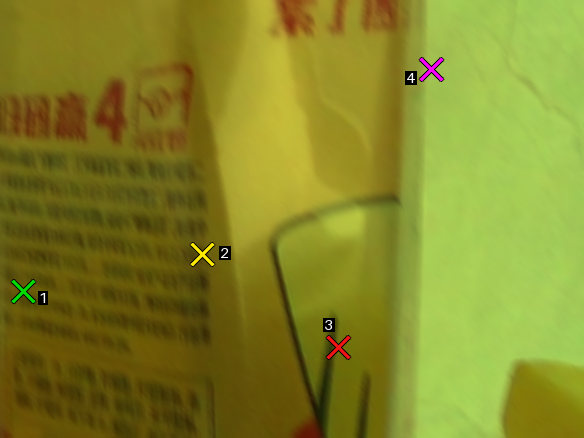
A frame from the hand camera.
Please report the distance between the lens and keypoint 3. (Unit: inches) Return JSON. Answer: {"value_in": 3.0}
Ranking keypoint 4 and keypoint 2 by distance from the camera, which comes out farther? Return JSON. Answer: {"value": "keypoint 4"}
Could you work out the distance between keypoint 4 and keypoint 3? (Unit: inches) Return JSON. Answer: {"value_in": 3.9}
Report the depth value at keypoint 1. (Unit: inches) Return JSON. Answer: {"value_in": 3.0}
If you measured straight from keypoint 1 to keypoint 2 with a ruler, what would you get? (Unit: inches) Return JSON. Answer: {"value_in": 1.0}
